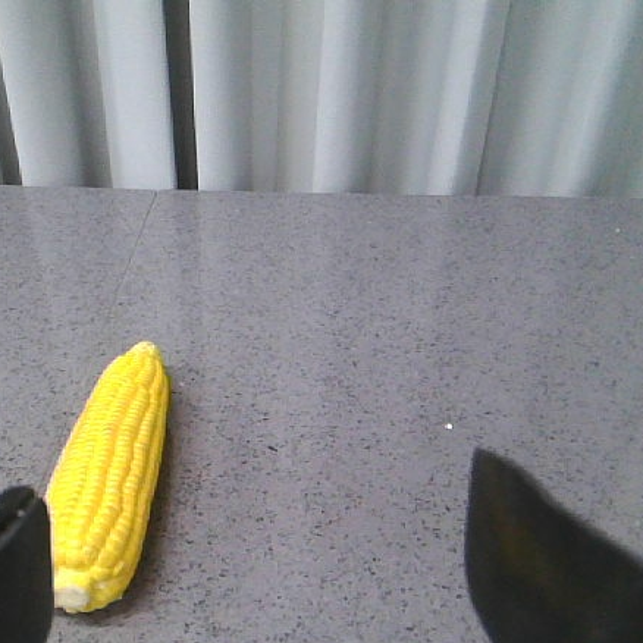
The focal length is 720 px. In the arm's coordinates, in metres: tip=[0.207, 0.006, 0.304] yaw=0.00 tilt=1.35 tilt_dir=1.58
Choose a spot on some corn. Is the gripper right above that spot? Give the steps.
Corn: at (99, 498)
Where the gripper would land: below the image
Gap right in the image ≈ -0.076 m
Gap up in the image ≈ 0.148 m
Image right, in the arm's axes = (cos(yaw), sin(yaw)) = (cos(0.00), sin(0.00)) = (1.000, 0.000)
Image up, in the arm's axes = (-sin(yaw), cos(yaw)) = (0.000, 1.000)
Move = gap right × image right + gap up × image up = -0.076 × (1.000, 0.000) + 0.148 × (0.000, 1.000) = (-0.076, 0.148) m
New position = tip + move = (0.207, 0.006) + (-0.076, 0.148) = (0.131, 0.154) m
Length of the move = √((-0.076)² + 0.148²) = 0.166 m
Lined up (within 0.02 m)? 0.166 ≥ 0.02, so no
